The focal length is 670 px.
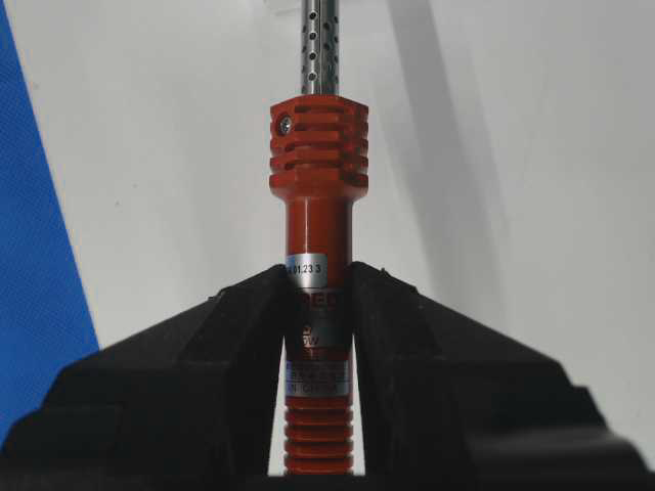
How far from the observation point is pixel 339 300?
0.155 meters

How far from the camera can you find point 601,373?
22.6 centimetres

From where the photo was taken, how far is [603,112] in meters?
0.215

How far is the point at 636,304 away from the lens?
223 millimetres

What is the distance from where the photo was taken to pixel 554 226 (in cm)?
22.0

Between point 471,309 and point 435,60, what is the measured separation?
8.3 cm

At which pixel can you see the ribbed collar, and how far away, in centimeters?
(318, 143), 15.5 centimeters

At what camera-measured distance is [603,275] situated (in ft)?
0.728

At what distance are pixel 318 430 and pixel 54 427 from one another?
0.281 ft

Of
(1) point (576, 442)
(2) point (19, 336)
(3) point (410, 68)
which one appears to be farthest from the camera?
(2) point (19, 336)

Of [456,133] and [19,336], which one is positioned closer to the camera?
[456,133]

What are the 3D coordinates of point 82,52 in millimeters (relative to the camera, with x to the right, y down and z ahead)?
(-79, -66, 217)

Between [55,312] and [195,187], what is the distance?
0.072 meters

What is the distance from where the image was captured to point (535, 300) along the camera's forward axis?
22.3cm

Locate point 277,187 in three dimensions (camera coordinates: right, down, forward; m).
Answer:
(-0.011, -0.016, 0.157)

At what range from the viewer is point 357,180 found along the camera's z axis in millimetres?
157

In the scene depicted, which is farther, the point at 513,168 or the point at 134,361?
the point at 513,168

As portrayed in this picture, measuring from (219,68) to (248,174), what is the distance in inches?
1.40
